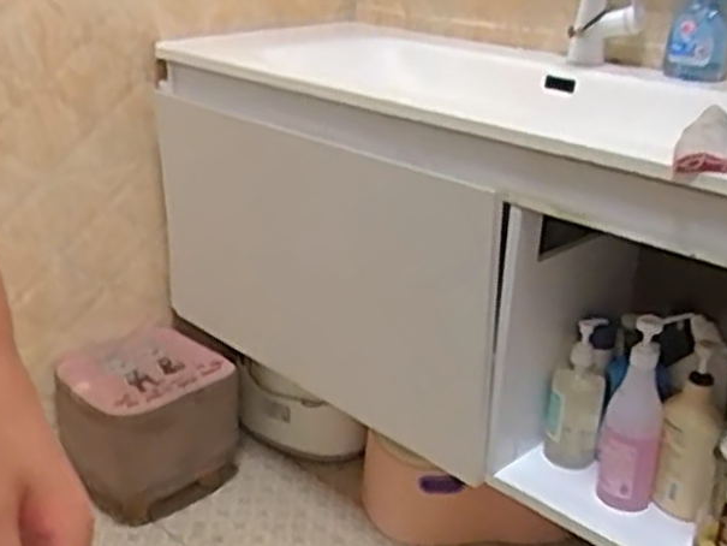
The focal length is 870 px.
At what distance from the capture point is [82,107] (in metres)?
1.51

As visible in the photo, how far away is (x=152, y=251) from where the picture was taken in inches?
65.34

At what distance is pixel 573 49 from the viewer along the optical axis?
144.8 cm

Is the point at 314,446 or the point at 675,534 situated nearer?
the point at 675,534

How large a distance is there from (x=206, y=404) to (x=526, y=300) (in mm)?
693

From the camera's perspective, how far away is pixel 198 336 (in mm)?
1705

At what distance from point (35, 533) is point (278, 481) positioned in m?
1.36

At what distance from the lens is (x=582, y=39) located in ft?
4.77

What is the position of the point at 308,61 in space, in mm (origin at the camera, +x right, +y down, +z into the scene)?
(-113, -429, 1765)

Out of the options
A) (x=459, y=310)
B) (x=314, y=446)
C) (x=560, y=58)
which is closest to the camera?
(x=459, y=310)

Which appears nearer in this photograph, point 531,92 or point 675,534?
point 675,534

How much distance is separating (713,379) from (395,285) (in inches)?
17.16

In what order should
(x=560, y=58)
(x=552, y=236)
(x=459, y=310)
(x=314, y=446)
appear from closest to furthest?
(x=552, y=236) → (x=459, y=310) → (x=560, y=58) → (x=314, y=446)

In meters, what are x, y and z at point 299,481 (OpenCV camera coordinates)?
(-0.125, 0.407, 1.694)

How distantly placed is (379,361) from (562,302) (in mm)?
282

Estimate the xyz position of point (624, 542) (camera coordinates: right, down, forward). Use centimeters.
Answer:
(33.0, 34.1, 110.7)

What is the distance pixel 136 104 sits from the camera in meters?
1.57

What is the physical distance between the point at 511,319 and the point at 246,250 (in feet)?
1.64

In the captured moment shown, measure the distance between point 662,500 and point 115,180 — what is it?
1037 mm

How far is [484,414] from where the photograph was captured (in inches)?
46.96

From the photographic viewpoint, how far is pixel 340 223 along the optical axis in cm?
130.2

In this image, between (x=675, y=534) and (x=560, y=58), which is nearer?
(x=675, y=534)

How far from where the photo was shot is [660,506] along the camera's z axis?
114.7 cm
